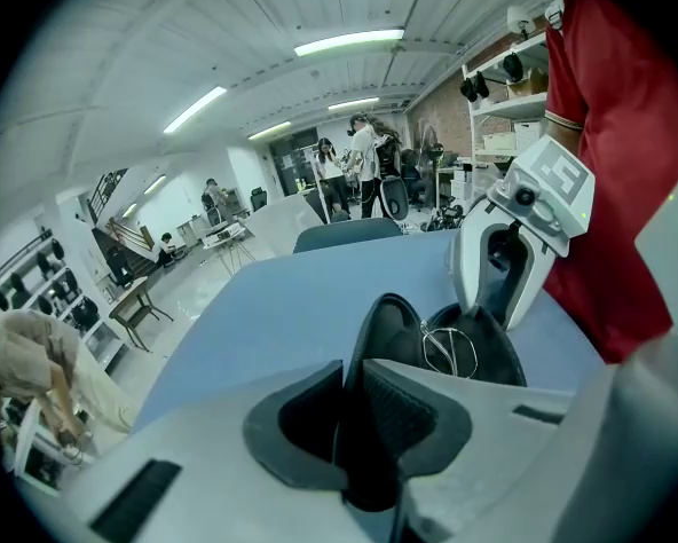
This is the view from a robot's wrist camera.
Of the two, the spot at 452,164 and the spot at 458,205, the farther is the spot at 452,164.
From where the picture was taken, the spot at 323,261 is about 0.4 m away.
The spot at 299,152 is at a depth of 4.4 m.
